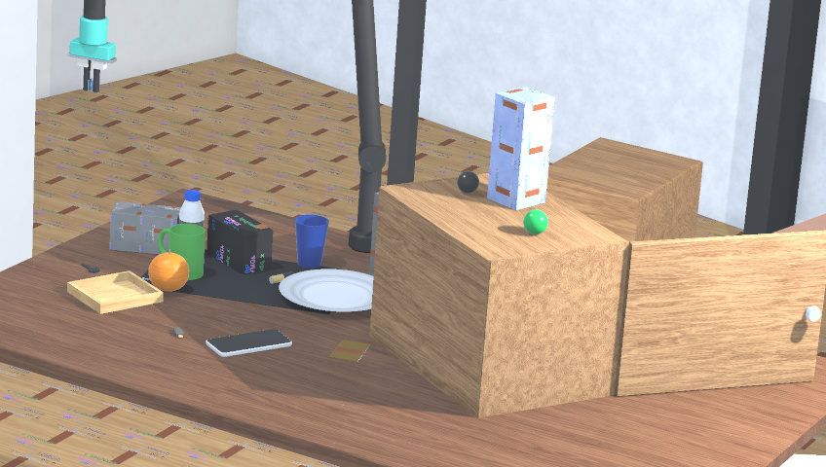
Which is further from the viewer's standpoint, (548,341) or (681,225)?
(681,225)

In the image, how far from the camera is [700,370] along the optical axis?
194.49 inches

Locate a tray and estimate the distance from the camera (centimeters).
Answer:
(115, 292), 519.9 centimeters

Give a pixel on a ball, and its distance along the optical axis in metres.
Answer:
(535, 222), 4.793 metres

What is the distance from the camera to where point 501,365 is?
476.8cm

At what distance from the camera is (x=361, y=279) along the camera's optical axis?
17.439 ft

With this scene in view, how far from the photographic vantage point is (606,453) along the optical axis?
184.27 inches

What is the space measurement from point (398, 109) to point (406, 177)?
172 millimetres

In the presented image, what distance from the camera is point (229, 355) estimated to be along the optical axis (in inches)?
195.20

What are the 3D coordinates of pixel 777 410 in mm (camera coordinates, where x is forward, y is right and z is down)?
(4899, 633, 307)

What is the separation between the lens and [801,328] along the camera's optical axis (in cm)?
497.8

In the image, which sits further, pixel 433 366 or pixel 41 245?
pixel 41 245

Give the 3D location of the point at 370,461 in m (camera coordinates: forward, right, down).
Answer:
(4.596, -0.069, 0.372)

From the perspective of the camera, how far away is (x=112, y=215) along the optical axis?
5380 mm

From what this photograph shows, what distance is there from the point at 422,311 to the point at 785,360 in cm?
65.4

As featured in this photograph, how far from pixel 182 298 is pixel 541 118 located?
0.783 m

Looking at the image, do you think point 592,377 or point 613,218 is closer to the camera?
point 592,377

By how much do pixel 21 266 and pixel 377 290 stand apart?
2.357 ft

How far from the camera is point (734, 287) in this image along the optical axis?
4.902m
